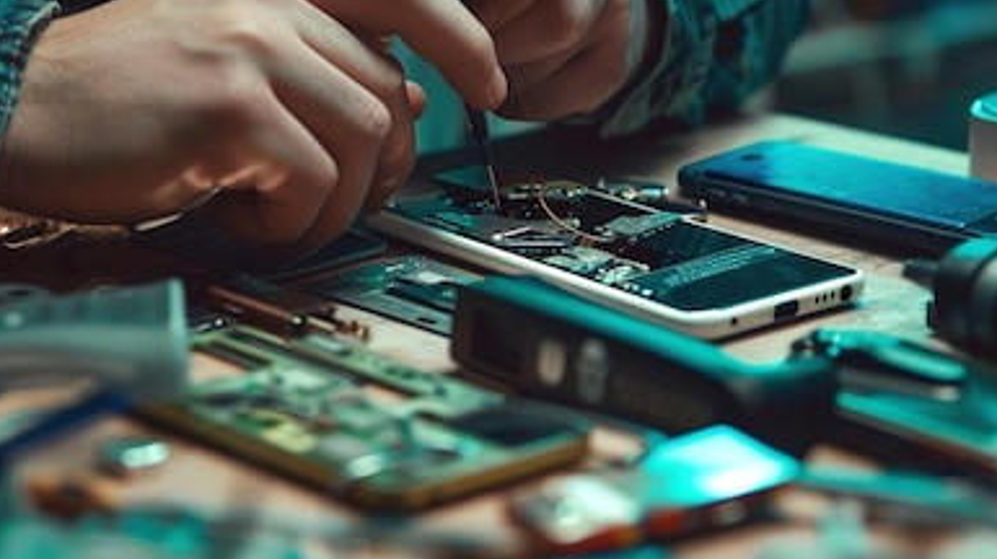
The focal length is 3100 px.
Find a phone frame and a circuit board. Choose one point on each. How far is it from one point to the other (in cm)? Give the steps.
Phone frame: at (620, 293), depth ≈ 80.6 cm
Circuit board: at (361, 423), depth ≈ 70.6 cm
Difference in the image plane ≈ 6.8 cm
Depth difference = 80.6 - 70.6 = 10.0 cm
Distance = sqrt(difference in the image plane^2 + depth difference^2) = sqrt(6.8^2 + 10.0^2) = 12.1 cm
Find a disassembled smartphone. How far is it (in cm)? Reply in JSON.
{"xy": [622, 252], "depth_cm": 85.6}
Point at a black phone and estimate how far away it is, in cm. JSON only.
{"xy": [871, 197], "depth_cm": 89.9}
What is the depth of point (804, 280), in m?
0.822
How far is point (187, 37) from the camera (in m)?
0.813
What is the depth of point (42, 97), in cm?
81.3
